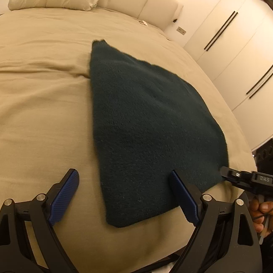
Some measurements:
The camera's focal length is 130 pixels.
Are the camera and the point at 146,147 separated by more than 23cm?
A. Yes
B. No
B

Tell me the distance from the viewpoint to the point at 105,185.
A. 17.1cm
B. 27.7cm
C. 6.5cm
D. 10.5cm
D

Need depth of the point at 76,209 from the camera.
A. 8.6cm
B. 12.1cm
A

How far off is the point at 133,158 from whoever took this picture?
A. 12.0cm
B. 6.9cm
A

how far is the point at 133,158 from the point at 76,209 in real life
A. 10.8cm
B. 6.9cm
B

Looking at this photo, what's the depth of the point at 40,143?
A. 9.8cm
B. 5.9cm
A

